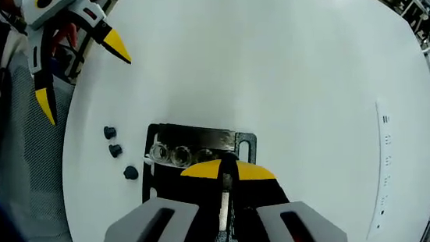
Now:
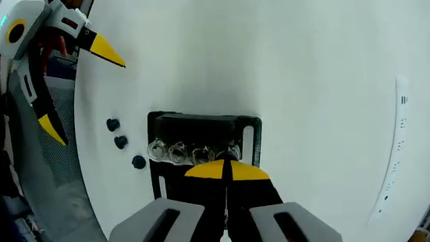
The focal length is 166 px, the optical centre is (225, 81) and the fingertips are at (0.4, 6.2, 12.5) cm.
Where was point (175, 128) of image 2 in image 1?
[178, 133]
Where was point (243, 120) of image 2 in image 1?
[239, 134]
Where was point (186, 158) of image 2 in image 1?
[190, 160]
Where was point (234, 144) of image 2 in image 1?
[234, 150]
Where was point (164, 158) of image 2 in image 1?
[165, 161]
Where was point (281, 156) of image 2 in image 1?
[275, 169]
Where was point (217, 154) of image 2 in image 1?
[221, 154]
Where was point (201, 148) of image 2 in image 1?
[204, 150]
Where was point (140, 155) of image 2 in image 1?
[132, 166]
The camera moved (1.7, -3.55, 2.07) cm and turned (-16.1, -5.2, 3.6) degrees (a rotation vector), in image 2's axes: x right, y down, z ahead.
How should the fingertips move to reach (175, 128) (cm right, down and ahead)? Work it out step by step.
Same point in image 1: (178, 133)
Lens distortion: small
With the camera's turn undone = (178, 133) rotated by (16.1, 5.2, -3.6) degrees = (197, 86)
Parallax in y = 86 - 128 = -42 px
Pixels from centre = 86 - 81 = 5 px
Depth = (focal length × move down - pixels from centre × move ahead) / parallax = (166 × (-3.55) - 5 × 2.07) / (-42) = (-589.3 - 10.35) / (-42) = -599.65 / (-42) = 14.3 cm
Right of the camera ≈ -4.5 cm
Down from the camera ≈ 4.3 cm
Offset = (right, down, depth) - fingertips = (-4.5, 4.3, 14.3) - (0.4, 6.2, 12.5) = (-4.9, -1.9, 1.8) cm
Between the fingers? no
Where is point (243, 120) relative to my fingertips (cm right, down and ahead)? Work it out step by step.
Same point in image 1: (239, 134)
Lens distortion: small
With the camera's turn undone = (239, 134) rotated by (16.1, 5.2, -3.6) degrees = (255, 85)
Parallax in y = 85 - 120 = -35 px
Pixels from centre = 85 - 81 = 4 px
Depth = (focal length × move down - pixels from centre × move ahead) / parallax = (166 × (-3.55) - 4 × 2.07) / (-35) = (-589.3 - 8.28) / (-35) = -597.58 / (-35) = 17.1 cm
Right of the camera = (x - centre x) × depth / focal length = (243 - 225) × 17.1 / 166 = 1.9 cm
Down from the camera = (y - centre y) × depth / focal length = (120 - 81) × 17.1 / 166 = 4.0 cm
Offset = (right, down, depth) - fingertips = (1.9, 4.0, 17.1) - (0.4, 6.2, 12.5) = (1.5, -2.2, 4.6) cm
Between the fingers? no
